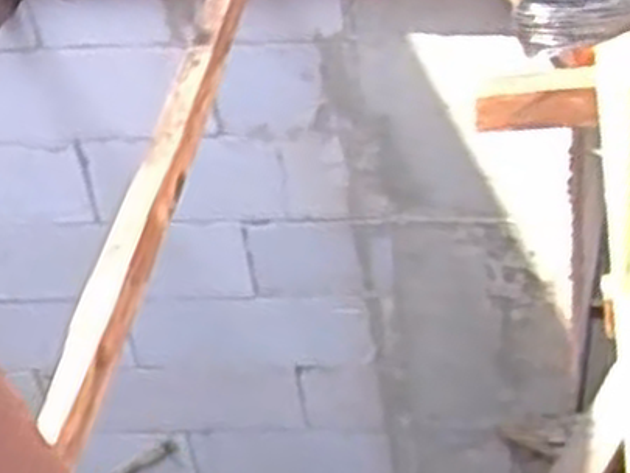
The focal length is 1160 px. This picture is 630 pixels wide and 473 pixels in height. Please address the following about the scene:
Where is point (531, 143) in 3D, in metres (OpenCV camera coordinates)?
(0.399, -0.170, 2.106)

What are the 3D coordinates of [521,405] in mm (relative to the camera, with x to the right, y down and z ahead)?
(452, 369, 2527)

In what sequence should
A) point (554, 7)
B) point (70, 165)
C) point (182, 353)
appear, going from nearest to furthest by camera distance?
point (554, 7) → point (70, 165) → point (182, 353)

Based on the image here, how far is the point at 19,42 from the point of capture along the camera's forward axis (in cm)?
215.4

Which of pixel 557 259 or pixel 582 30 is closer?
pixel 582 30

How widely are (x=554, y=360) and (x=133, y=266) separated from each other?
136.2cm

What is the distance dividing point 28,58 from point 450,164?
85.8cm

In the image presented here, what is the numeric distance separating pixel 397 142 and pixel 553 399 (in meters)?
0.716

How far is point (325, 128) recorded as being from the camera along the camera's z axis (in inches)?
85.90

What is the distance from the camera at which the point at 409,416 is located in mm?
2670

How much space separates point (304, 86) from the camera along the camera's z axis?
84.13 inches

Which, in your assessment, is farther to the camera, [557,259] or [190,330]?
[190,330]

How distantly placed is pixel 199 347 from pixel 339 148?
67.0cm

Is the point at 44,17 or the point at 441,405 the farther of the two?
the point at 441,405

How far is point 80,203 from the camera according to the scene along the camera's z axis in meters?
2.422

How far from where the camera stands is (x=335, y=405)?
274.1 cm

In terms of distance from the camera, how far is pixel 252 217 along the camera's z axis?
2.322 metres

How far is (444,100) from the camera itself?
2083 mm

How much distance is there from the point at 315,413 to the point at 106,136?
33.65 inches

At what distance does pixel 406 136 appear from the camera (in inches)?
85.08

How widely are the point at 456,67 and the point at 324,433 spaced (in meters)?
1.084

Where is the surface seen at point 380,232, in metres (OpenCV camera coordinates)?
(0.129, -0.008, 2.283)

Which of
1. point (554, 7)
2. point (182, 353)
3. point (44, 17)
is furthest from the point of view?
point (182, 353)
